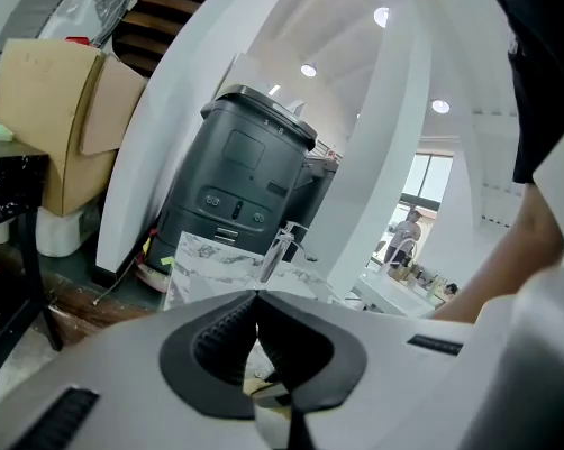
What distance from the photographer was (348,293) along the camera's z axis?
76.4 centimetres

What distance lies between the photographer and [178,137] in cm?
78.6

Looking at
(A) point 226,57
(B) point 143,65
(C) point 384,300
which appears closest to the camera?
(C) point 384,300

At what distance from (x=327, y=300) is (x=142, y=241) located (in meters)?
1.008

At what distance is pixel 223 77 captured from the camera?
1.248m

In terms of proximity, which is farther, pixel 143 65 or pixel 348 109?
pixel 348 109

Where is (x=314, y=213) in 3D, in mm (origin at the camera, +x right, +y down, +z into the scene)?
(205, -70, 1085)

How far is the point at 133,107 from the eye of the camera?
34.5cm

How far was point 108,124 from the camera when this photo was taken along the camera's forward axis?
10.64 inches

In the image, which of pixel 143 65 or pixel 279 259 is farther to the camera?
pixel 143 65

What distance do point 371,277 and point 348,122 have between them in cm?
568.5

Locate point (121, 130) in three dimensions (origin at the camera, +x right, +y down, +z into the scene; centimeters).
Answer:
(-50.8, -30.0, 35.0)

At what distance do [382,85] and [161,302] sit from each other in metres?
1.499

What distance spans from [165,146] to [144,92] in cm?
32.0

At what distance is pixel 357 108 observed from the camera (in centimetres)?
467.1

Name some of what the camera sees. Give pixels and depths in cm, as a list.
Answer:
- grey machine [234,189]: 68.3 cm

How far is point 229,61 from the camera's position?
3.631ft

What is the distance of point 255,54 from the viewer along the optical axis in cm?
327.9
